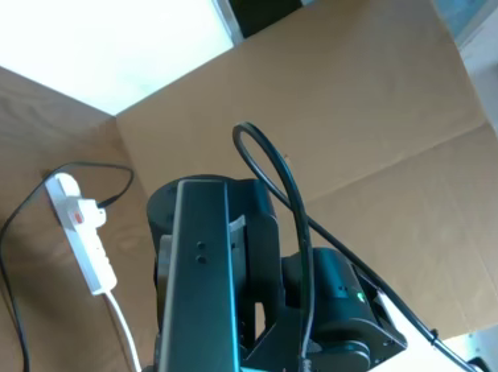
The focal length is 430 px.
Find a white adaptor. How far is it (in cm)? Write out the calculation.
Position in the image: (82, 217)
Edges: (62, 173), (113, 287)
Apparent size = √((113 − 62)² + (287 − 173)²) = 125 px
Physical size ≈ 20.7 cm
Distance from the camera = focal length × physical size / apparent size = 430 × 20.7 / 125 = 71.2 cm
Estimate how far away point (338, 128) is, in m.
0.95
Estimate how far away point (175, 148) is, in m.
1.07
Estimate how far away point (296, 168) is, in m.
0.98
